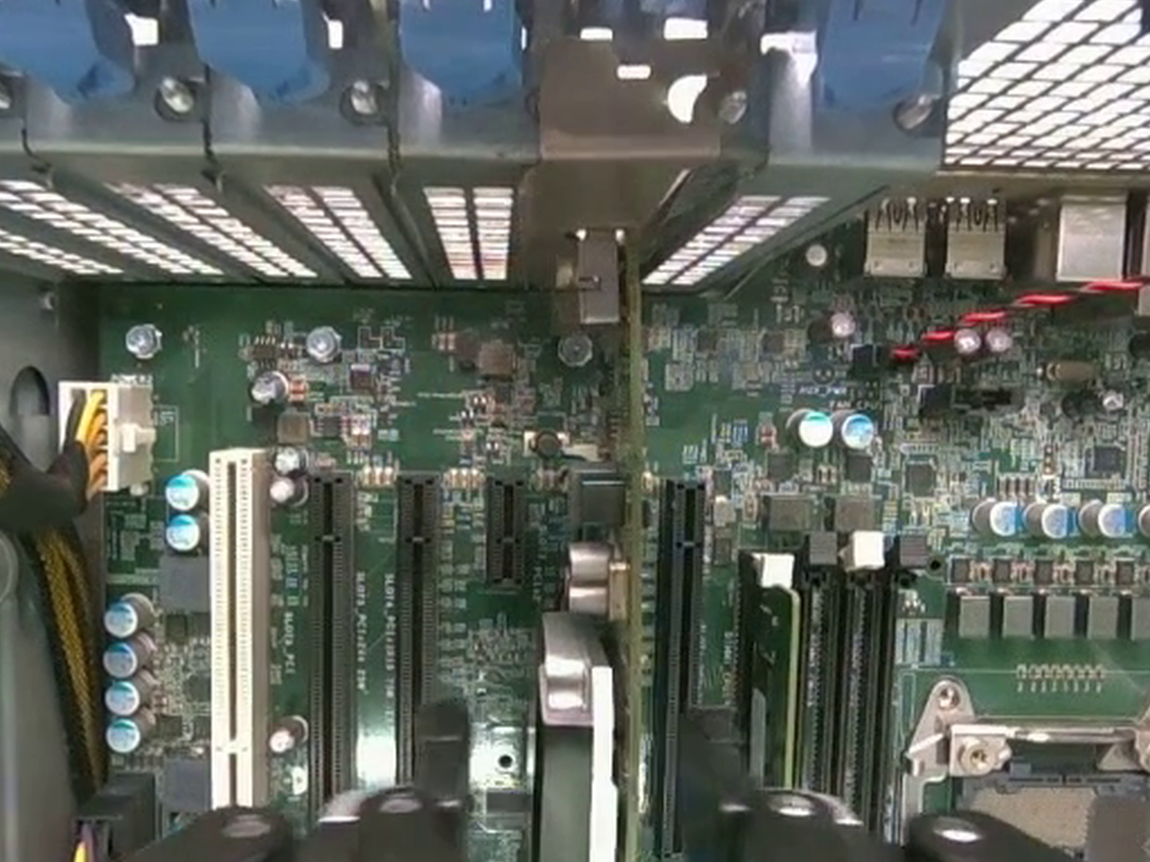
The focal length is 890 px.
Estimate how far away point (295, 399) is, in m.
0.207
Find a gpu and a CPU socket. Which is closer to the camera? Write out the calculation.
Gpu: at (575, 779), depth ≈ 14.2 cm
CPU socket: at (1063, 766), depth ≈ 21.4 cm
Comparison: 14.2 < 21.4
Answer: gpu
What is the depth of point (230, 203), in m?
0.121
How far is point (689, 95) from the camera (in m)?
0.097
